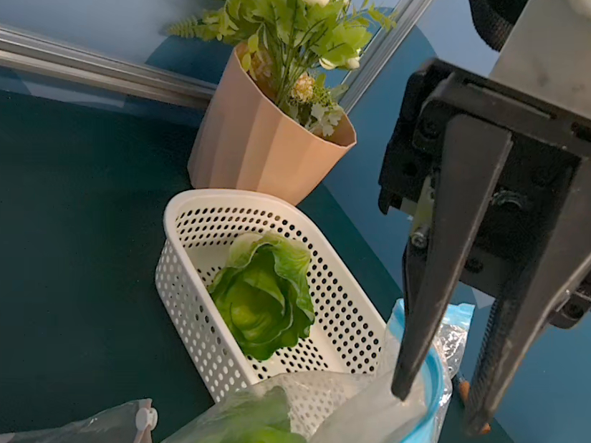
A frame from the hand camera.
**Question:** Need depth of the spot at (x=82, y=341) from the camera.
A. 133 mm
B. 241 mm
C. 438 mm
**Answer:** C. 438 mm

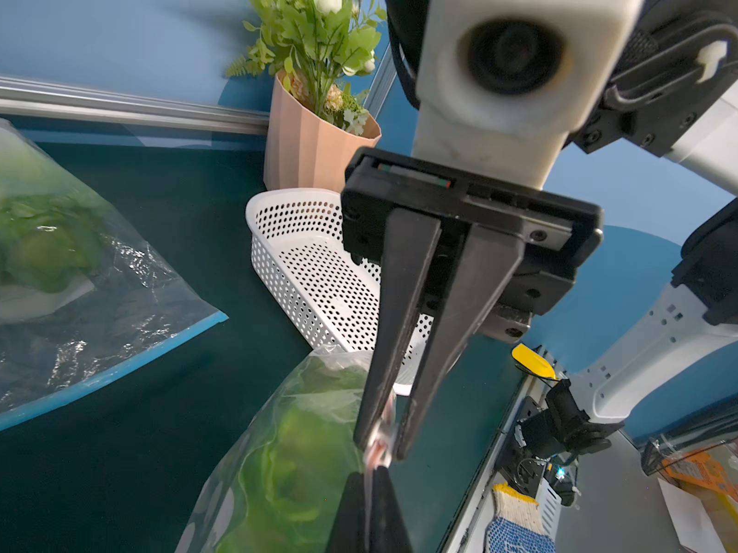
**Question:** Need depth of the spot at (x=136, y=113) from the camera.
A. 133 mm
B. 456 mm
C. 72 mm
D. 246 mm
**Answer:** B. 456 mm

